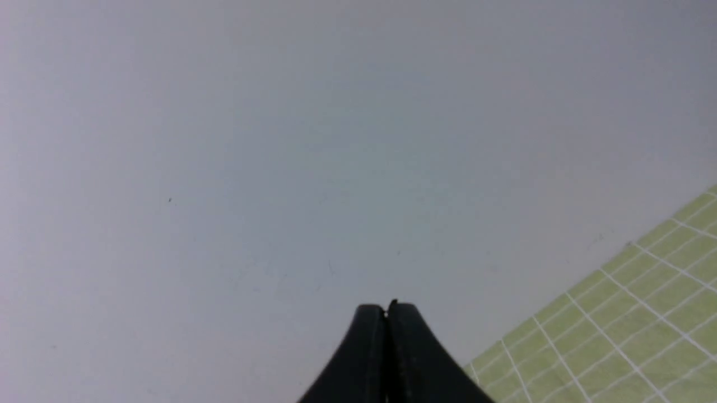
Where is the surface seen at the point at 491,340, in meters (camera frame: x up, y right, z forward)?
(-0.162, 0.153, 0.638)

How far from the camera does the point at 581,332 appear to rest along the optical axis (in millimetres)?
528

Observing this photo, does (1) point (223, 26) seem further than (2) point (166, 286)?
No

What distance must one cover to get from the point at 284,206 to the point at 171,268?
0.167 m

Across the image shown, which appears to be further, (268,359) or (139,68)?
(268,359)

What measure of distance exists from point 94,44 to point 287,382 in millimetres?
466

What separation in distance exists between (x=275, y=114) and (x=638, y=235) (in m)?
0.446

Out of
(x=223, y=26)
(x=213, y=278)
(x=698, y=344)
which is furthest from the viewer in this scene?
(x=213, y=278)

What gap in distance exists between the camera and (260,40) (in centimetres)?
55.7

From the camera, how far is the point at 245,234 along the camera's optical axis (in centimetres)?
62.5

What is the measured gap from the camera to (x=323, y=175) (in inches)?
23.70

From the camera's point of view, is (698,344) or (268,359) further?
(268,359)

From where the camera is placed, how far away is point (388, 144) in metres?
0.589

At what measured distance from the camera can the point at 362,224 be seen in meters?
0.615

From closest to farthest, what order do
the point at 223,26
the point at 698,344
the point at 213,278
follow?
the point at 698,344 → the point at 223,26 → the point at 213,278

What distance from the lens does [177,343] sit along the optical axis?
0.667 metres

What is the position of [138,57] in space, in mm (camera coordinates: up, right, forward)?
(169, -255, 563)

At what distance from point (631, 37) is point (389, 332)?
0.569m

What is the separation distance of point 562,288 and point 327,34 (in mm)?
405

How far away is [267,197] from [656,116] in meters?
0.452

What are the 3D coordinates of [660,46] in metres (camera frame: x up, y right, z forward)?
(0.178, 0.314, 0.550)

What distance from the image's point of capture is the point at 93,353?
676 mm

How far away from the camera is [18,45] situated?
0.560 metres
